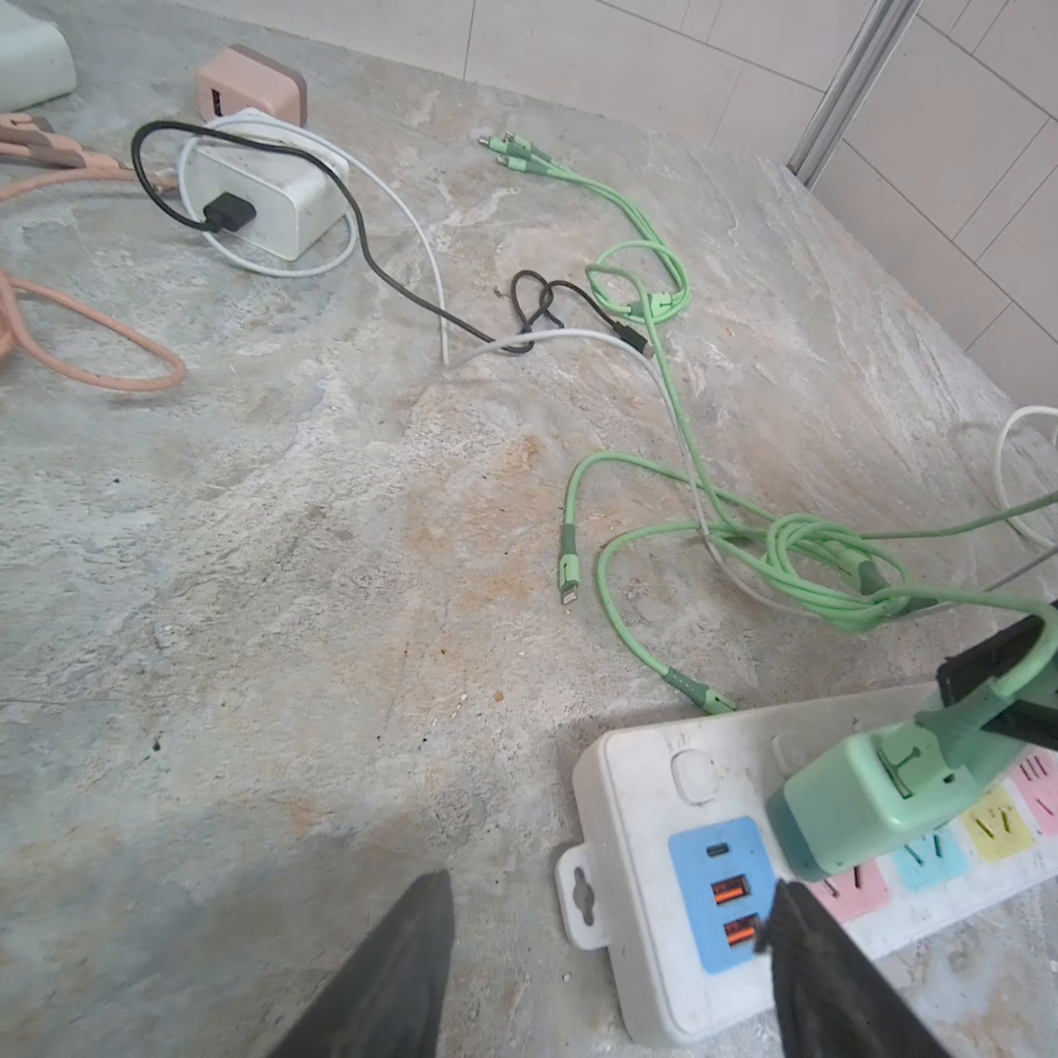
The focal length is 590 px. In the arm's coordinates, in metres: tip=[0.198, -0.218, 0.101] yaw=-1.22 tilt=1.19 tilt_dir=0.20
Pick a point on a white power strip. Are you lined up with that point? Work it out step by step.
White power strip: pixel (622, 805)
Going straight down, the gripper lands at: (473, 987)
Error right in the image ≈ 0.032 m
Error up in the image ≈ 0.040 m
Image right, in the arm's axes = (cos(yaw), sin(yaw)) = (cos(-1.22), sin(-1.22)) = (0.344, -0.939)
Image up, in the arm's axes = (-sin(yaw), cos(yaw)) = (0.939, 0.344)
Move = error right × image right + error up × image up = 0.032 × (0.344, -0.939) + 0.040 × (0.939, 0.344) = (0.049, -0.016) m
Target = tip + move = (0.198, -0.218) + (0.049, -0.016) = (0.247, -0.234) m
Length of the move = √(0.049² + (-0.016)²) = 0.052 m
Lined up (within 0.02 m)? 0.052 ≥ 0.02, so no
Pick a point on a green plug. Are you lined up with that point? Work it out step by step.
Green plug: pixel (860, 800)
Going straight down, the gripper lands at: (473, 987)
Error right in the image ≈ 0.089 m
Error up in the image ≈ 0.037 m
Image right, in the arm's axes = (cos(yaw), sin(yaw)) = (cos(-1.22), sin(-1.22)) = (0.344, -0.939)
Image up, in the arm's axes = (-sin(yaw), cos(yaw)) = (0.939, 0.344)
Move = error right × image right + error up × image up = 0.089 × (0.344, -0.939) + 0.037 × (0.939, 0.344) = (0.065, -0.071) m
Target = tip + move = (0.198, -0.218) + (0.065, -0.071) = (0.263, -0.289) m
Length of the move = √(0.065² + (-0.071)²) = 0.096 m
Lined up (within 0.02 m)? 0.096 ≥ 0.02, so no
